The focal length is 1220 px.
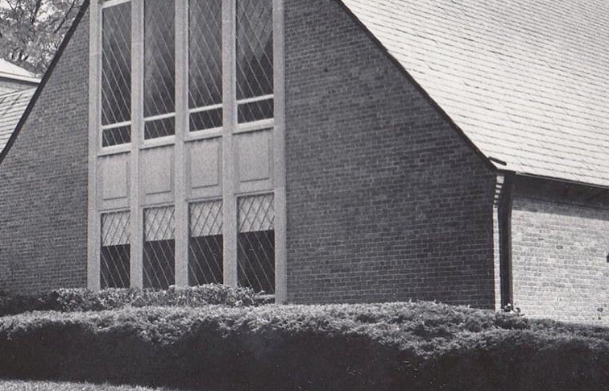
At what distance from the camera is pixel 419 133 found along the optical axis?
1685 cm

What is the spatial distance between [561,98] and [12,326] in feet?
31.4

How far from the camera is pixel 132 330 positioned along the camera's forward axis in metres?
15.8

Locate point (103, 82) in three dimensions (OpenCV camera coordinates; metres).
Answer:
(-3.65, -2.05, 22.14)

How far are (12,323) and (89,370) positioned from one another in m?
1.73

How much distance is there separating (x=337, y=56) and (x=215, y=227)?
3.63 m

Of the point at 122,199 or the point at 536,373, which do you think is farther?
the point at 122,199

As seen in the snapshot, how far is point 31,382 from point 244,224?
179 inches

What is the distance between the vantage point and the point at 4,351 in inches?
678

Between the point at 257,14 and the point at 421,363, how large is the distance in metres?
8.57

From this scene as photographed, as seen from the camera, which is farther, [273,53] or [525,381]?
[273,53]

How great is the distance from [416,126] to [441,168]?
29.6 inches

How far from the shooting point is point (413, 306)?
46.5ft

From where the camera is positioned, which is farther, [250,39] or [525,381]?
[250,39]

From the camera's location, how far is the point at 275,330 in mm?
14101

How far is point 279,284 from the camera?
1834 cm

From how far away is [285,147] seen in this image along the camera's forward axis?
61.3 ft

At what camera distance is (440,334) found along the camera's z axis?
13.0 metres

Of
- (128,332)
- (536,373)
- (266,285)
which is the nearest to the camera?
(536,373)

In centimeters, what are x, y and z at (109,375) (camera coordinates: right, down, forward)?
(-254, 235, 1592)

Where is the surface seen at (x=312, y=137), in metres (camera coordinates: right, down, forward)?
(0.12, -0.87, 18.32)

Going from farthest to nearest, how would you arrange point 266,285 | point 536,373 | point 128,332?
point 266,285, point 128,332, point 536,373

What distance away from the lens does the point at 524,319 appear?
43.3 ft
